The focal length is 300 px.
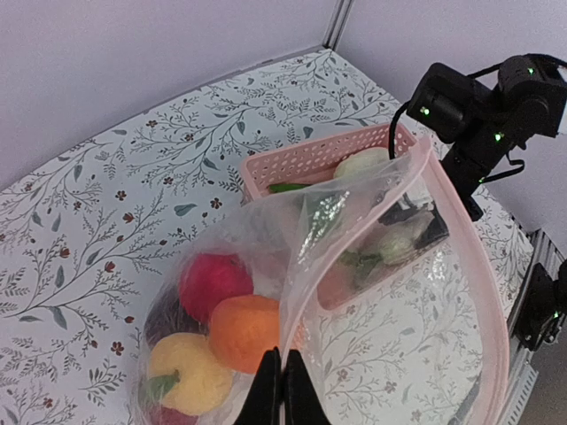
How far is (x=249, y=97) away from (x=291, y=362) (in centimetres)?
53.2

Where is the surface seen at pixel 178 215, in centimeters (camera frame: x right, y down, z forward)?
(-14.1, 1.0, 40.1)

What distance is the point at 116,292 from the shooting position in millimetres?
331

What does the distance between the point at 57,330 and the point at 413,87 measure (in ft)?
2.73

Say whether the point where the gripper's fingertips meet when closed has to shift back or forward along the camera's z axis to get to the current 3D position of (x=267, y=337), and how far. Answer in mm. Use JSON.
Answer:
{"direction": "forward", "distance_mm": 103}

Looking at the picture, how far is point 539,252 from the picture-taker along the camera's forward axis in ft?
1.68

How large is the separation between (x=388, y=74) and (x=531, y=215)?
1.643 feet

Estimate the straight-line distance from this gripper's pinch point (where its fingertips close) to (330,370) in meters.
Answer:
0.29

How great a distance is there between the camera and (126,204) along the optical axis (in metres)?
0.39

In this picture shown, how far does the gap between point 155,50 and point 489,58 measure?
63.7 cm

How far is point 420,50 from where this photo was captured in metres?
0.57

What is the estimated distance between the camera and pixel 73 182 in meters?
0.39

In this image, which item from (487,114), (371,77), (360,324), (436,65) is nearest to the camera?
(487,114)

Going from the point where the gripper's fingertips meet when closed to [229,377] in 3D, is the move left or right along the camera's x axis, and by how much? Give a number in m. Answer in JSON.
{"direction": "left", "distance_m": 0.041}

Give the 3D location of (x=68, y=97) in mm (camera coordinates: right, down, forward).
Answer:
(-323, -169, 361)

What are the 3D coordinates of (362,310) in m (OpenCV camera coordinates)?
(0.111, 0.138, 0.384)

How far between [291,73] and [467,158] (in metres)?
0.43

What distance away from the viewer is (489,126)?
25.4cm

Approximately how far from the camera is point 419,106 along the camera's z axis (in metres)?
0.28

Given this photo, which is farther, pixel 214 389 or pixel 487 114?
pixel 487 114

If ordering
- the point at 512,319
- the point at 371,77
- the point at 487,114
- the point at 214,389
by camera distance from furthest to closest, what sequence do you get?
the point at 371,77 → the point at 512,319 → the point at 487,114 → the point at 214,389

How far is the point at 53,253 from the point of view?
332mm

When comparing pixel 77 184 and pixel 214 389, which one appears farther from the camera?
pixel 77 184

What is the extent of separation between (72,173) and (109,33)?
221 mm

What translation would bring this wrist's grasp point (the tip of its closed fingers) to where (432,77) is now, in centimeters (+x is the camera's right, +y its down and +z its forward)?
(15.4, -18.5, 16.8)

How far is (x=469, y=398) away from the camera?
1.104 feet

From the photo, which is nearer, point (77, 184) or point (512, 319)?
point (77, 184)
